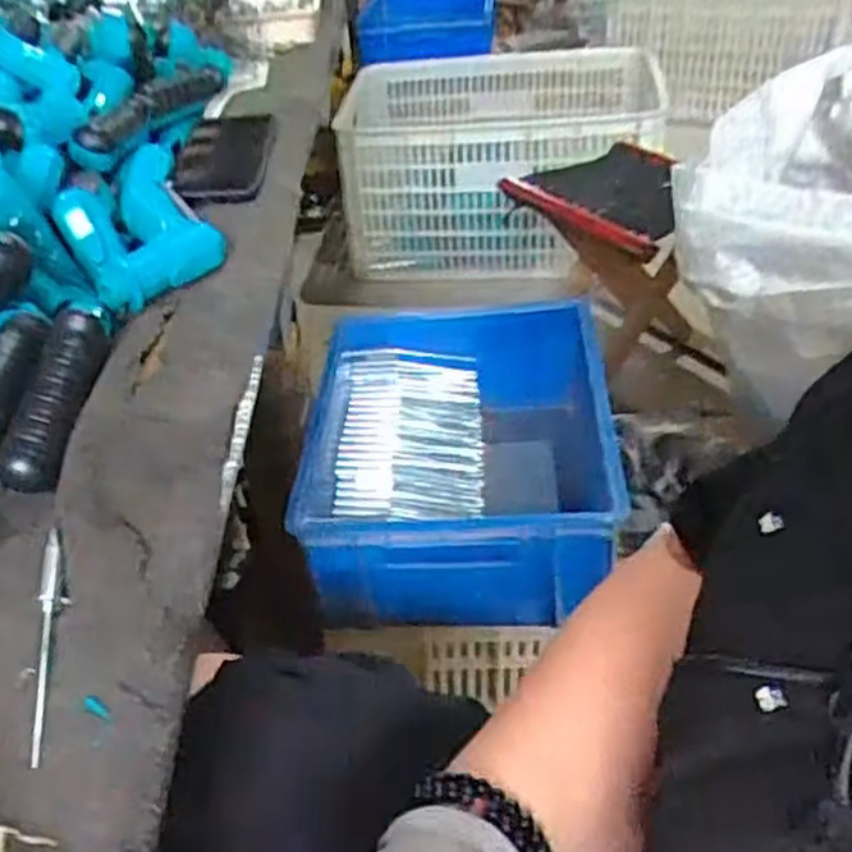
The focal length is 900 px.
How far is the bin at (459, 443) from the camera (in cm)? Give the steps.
Endpoints: (286, 508), (629, 508)
Actual size ≈ 32.8 cm
Apparent size = 629 - 286 = 343 px
Distance from the camera = focal length · actual size / apparent size = 900 · 32.8 / 343 = 86.1 cm
